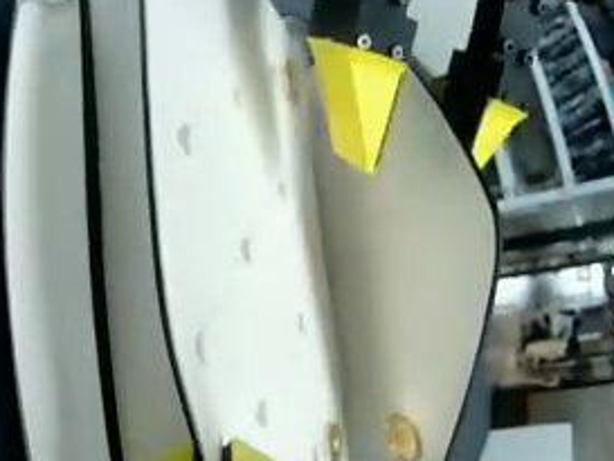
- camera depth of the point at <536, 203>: 232.5 cm.
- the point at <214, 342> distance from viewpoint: 11.2 cm.
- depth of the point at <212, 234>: 11.8 cm.
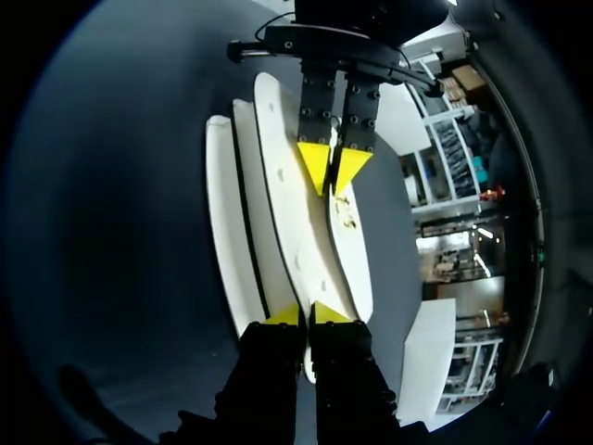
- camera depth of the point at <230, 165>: 13.9 cm.
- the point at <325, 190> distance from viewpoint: 14.3 cm.
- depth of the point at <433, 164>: 216.8 cm.
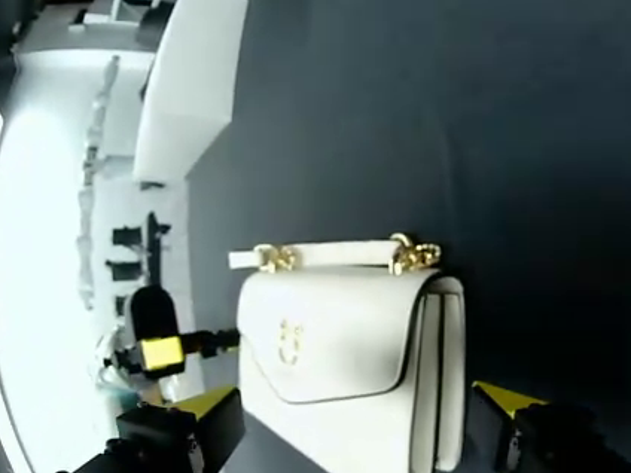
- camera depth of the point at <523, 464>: 5.2 cm.
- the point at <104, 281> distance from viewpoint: 188.5 cm.
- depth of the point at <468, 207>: 16.1 cm.
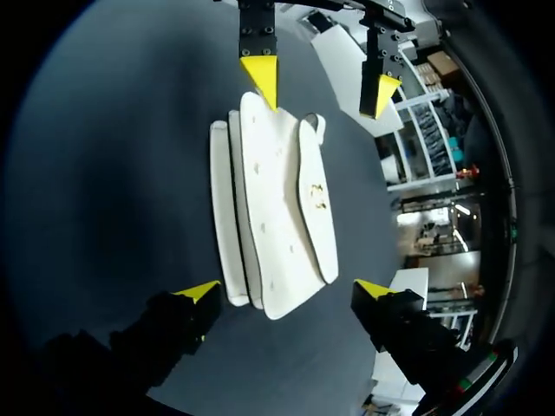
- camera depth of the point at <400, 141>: 216.2 cm.
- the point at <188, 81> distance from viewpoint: 15.0 cm.
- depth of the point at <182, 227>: 14.2 cm.
